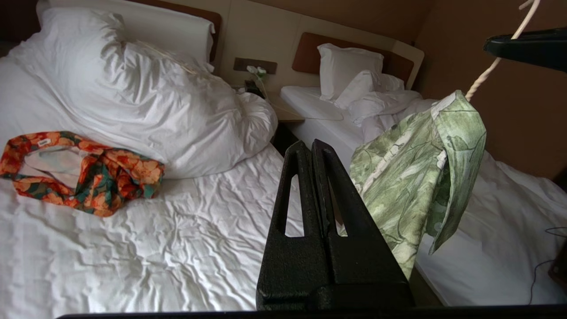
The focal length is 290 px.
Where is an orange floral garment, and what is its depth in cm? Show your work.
Location: (121, 175)
Edges: (71, 206), (89, 140)
Apparent span = sqrt((89 - 71)^2 + (206 - 140)^2) = 68 px
Actual span: about 21.1 cm
Depth = focal length * actual span / apparent span = 290 * 21.1 / 68 = 90.0 cm
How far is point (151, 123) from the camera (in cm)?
95.8
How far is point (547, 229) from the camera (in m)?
1.342
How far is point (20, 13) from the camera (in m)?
1.194
